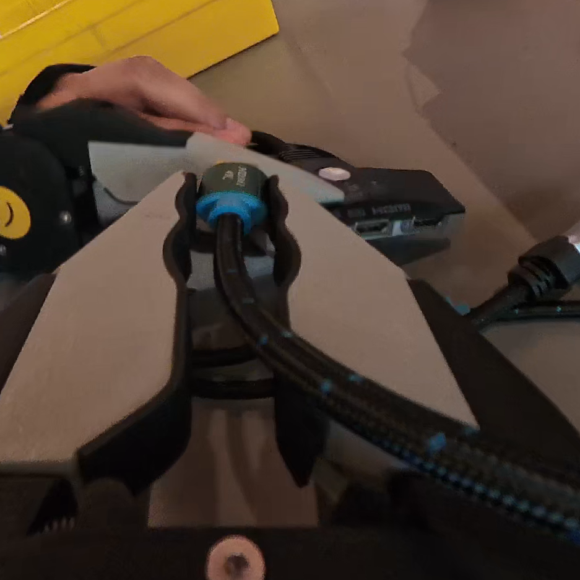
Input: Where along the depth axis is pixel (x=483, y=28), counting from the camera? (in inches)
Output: about 12.4 inches
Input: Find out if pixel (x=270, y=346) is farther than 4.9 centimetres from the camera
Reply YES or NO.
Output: YES
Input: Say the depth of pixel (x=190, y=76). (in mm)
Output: about 407 millimetres
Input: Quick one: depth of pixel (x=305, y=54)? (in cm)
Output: about 36.7 centimetres
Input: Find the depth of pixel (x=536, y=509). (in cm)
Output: about 6.5 centimetres
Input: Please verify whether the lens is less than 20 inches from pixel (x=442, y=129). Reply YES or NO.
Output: YES
